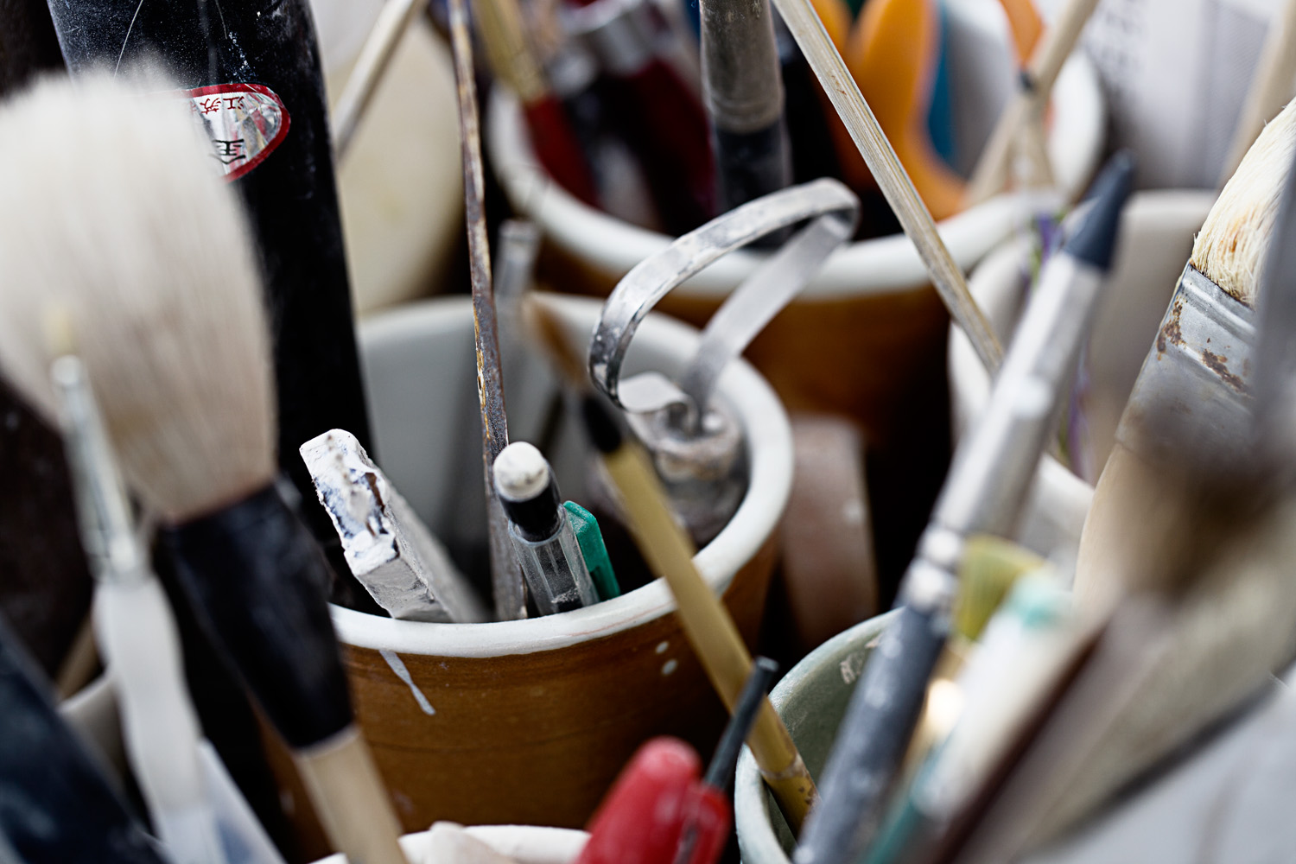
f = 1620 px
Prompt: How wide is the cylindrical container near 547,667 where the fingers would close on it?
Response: 0.102 meters.

